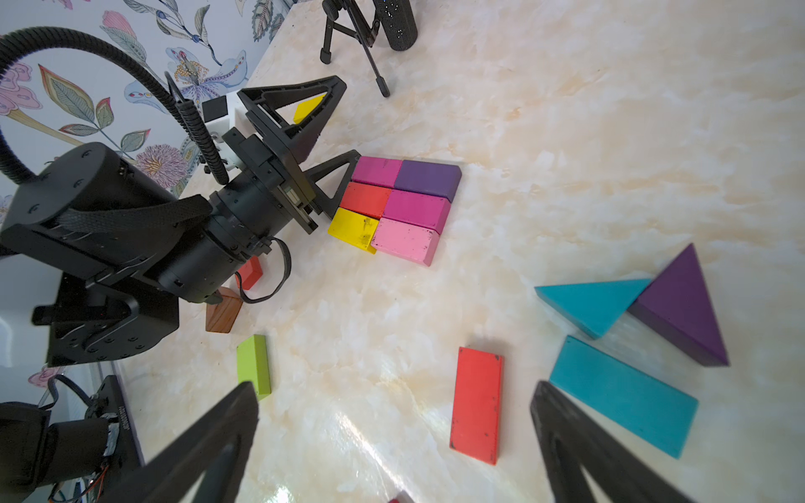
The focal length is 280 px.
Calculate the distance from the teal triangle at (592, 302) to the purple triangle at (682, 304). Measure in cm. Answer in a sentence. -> Between the teal triangle at (592, 302) and the purple triangle at (682, 304), the distance is 3.8 centimetres.
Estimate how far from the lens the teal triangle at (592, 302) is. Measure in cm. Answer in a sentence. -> Along the camera's viewing axis, the teal triangle at (592, 302) is 16.3 centimetres out.
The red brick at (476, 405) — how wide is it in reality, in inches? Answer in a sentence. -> To fit around the red brick at (476, 405), the fingers should spread 1.2 inches.
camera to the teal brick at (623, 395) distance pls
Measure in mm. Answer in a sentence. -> The teal brick at (623, 395) is at a depth of 155 millimetres.
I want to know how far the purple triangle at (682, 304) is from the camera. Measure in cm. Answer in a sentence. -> The purple triangle at (682, 304) is at a depth of 14.5 centimetres.
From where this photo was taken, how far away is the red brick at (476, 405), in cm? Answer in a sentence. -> The camera sees the red brick at (476, 405) at a depth of 18.7 centimetres.
